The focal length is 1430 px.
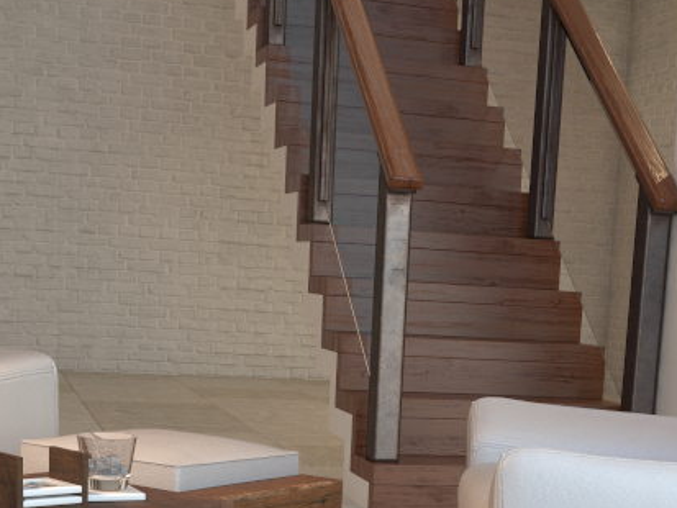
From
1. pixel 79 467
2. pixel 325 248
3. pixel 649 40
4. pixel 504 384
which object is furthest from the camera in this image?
pixel 649 40

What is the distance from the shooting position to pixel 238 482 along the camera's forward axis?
264cm

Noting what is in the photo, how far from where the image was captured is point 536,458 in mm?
1882

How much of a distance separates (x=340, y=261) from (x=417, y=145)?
1.01 metres

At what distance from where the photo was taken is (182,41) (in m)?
9.89

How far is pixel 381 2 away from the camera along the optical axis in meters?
7.09

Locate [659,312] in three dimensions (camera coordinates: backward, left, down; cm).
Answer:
(-478, -107, 19)

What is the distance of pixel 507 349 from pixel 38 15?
5.46 m

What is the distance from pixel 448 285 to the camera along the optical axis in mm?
5335

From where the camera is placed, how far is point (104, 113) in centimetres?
976

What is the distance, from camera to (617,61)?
10.6 m

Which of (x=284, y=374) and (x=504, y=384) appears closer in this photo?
(x=504, y=384)

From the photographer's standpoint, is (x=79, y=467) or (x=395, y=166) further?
(x=395, y=166)

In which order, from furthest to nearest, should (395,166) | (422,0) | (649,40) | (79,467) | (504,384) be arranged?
(649,40)
(422,0)
(504,384)
(395,166)
(79,467)

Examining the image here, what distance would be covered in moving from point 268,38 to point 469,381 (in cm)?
210

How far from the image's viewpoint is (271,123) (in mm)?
6331

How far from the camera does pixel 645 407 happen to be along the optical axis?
4.77m

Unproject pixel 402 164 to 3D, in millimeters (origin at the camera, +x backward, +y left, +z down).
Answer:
(-4535, -199, -263)

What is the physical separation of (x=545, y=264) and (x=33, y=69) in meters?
4.94

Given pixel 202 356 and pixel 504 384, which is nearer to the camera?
pixel 504 384

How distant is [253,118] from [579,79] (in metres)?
4.70

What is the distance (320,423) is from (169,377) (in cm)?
260

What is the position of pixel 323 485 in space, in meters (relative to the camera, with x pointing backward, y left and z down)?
(-2.69, 0.03, 0.43)
